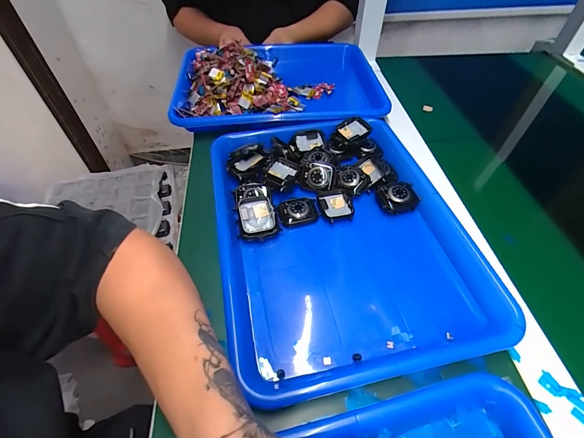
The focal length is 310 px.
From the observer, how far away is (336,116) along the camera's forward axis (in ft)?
1.473

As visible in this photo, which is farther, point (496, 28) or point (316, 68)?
point (496, 28)

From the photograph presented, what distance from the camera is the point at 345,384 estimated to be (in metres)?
0.236

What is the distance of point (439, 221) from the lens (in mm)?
354

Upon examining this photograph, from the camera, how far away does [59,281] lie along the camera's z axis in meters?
0.247

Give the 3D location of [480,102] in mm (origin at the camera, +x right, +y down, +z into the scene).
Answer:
(454, -281, 755)

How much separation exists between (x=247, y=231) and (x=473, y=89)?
691mm

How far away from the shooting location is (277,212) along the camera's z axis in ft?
1.174

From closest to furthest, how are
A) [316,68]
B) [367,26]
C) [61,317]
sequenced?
[61,317] < [367,26] < [316,68]

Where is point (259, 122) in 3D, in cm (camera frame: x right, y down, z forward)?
(-4.7, -13.6, 44.4)

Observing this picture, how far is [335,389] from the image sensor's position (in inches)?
9.24

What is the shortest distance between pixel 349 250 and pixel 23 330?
290 millimetres

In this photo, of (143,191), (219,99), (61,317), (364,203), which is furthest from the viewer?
(143,191)

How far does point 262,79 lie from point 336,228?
10.87 inches

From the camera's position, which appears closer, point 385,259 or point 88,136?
point 385,259

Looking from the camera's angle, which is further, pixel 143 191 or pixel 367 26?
pixel 143 191

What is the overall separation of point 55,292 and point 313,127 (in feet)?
1.137

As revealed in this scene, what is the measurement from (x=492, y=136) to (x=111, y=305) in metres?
0.895

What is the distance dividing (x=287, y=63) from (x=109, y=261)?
0.485m

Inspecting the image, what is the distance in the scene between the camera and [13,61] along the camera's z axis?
88.1 centimetres

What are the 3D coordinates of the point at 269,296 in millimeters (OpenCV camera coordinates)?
(-22, 75, 307)

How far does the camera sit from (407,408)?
226mm

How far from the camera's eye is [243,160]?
412mm
